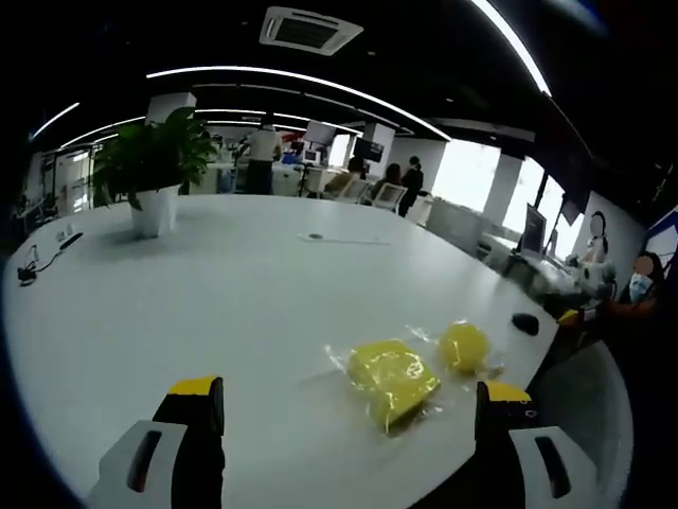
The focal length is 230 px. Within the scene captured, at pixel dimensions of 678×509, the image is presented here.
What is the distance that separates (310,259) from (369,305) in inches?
7.19

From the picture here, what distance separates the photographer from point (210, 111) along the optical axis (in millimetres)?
4102

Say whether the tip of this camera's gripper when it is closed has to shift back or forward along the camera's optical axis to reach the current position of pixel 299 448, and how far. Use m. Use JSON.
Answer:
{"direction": "forward", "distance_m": 0.029}

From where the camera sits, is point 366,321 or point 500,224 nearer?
point 366,321

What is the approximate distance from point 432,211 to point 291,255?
1.420 metres

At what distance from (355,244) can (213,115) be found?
7.058 meters

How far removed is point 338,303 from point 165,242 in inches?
17.20

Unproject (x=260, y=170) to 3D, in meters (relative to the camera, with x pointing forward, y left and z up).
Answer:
(2.331, 1.086, 1.282)

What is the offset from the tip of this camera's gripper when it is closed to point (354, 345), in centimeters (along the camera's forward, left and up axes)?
(16.9, -0.8, -4.1)

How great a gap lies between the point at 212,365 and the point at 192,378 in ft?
0.098

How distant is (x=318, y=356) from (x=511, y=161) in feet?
18.210

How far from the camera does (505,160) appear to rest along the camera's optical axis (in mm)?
3638

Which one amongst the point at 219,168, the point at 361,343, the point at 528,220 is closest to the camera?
the point at 361,343

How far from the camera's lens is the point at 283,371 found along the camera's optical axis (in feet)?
0.743

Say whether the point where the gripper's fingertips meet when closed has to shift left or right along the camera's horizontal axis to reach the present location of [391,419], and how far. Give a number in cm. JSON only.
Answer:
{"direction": "right", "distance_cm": 4.0}

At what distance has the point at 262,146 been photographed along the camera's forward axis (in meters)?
2.189

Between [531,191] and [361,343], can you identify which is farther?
[531,191]

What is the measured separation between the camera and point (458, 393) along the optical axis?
0.799 ft

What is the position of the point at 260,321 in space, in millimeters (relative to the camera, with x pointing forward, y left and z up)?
(285, 123, -61)

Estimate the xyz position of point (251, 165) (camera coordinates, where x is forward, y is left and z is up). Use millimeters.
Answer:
(2260, 1177, 1321)

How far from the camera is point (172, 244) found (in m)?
0.394

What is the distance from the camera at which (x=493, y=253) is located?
1.976 metres

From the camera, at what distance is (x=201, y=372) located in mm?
187

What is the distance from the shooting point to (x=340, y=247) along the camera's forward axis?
1.943ft

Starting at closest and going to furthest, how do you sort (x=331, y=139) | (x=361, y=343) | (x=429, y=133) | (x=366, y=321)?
(x=361, y=343) < (x=366, y=321) < (x=331, y=139) < (x=429, y=133)

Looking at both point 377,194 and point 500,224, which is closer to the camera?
point 377,194

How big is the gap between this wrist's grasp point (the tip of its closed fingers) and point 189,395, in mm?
87
